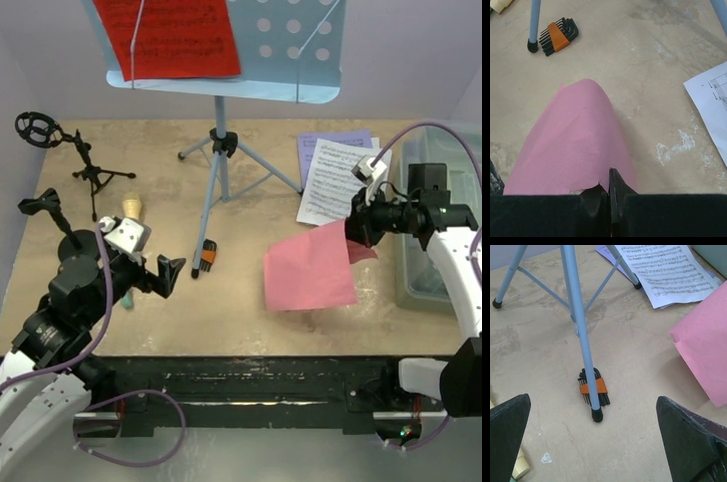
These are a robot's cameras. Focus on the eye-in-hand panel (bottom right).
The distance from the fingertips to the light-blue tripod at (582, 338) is 7.0 in.
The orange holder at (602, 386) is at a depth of 15.6 in.
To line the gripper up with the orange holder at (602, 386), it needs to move 0.2 in right.
